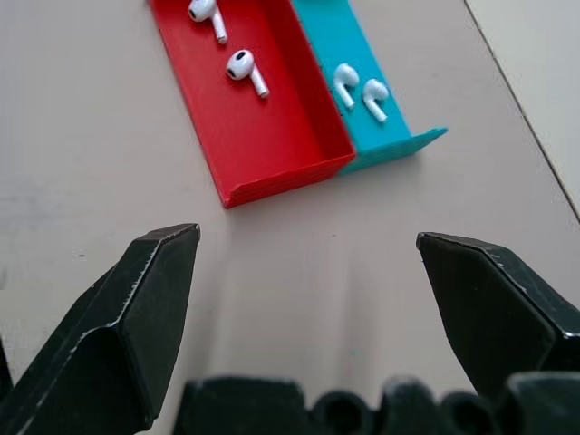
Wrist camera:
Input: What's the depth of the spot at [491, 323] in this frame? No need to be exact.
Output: approx. 3 inches
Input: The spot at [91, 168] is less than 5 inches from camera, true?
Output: no
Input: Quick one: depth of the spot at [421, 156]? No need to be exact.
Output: approx. 10 inches
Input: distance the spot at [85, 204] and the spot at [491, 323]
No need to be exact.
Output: approx. 7 inches
